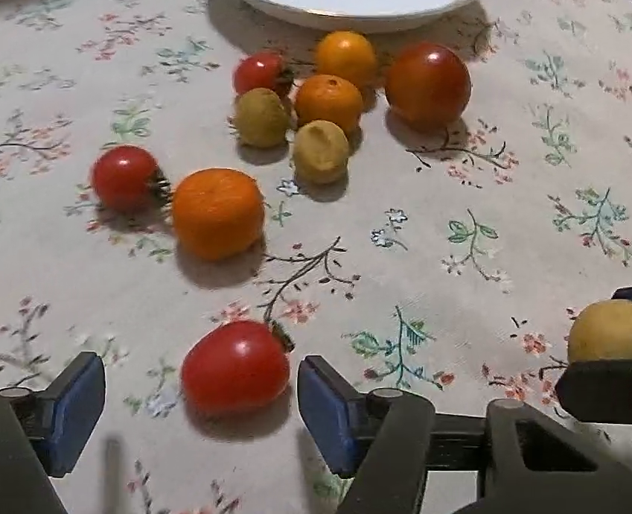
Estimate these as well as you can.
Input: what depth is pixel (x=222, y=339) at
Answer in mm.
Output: around 171 millimetres
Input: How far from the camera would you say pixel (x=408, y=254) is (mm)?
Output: around 224 millimetres
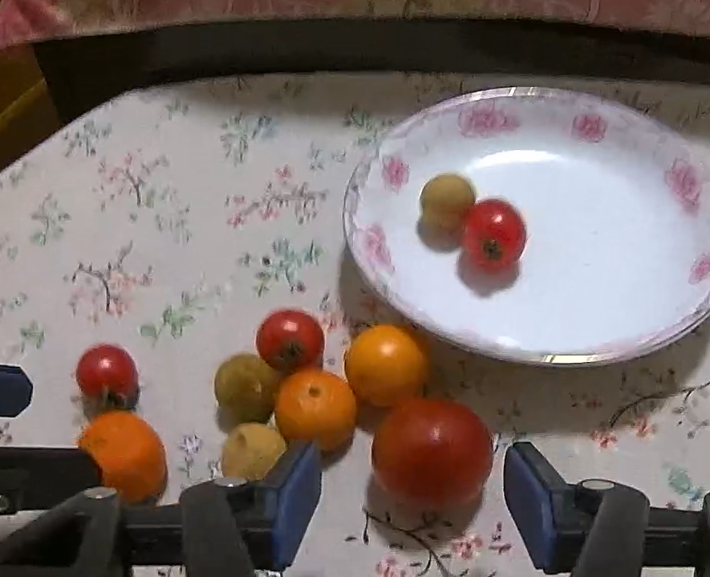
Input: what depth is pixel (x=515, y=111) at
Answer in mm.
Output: around 316 millimetres
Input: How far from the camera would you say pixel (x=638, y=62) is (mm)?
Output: around 319 millimetres
